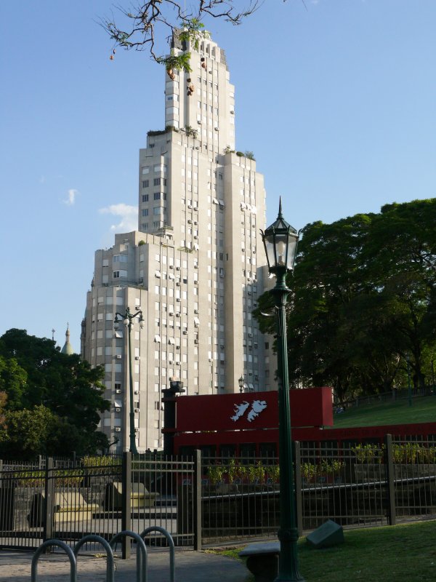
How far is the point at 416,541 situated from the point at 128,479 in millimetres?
5408

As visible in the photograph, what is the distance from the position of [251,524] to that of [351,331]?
141 feet

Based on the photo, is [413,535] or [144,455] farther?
[144,455]

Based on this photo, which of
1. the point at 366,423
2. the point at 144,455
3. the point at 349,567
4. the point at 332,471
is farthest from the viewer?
the point at 366,423

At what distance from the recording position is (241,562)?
14133mm

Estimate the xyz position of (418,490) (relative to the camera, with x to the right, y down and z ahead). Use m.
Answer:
(4.85, 4.81, 19.20)

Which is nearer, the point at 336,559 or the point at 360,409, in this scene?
the point at 336,559

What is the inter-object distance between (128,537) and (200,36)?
360 inches

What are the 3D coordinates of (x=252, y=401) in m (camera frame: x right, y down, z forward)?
(1.66, 5.29, 38.25)

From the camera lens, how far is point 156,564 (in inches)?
539

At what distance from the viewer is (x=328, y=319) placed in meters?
65.9

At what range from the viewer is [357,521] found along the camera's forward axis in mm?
18438

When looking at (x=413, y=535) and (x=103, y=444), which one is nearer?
(x=413, y=535)

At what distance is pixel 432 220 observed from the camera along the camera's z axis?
5822cm

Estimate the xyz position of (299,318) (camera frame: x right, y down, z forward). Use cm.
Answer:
(658, 221, 6462)

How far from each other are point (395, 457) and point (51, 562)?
11.6 meters

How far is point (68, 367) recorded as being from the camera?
238 feet

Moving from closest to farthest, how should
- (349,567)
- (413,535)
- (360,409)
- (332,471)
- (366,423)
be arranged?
(349,567) → (413,535) → (332,471) → (366,423) → (360,409)

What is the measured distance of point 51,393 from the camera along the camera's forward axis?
6850 centimetres

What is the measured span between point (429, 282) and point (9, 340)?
3708cm

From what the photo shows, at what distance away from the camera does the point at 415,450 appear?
21281 millimetres

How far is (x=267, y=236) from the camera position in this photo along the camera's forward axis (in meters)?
12.2

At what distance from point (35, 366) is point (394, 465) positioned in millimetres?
54588
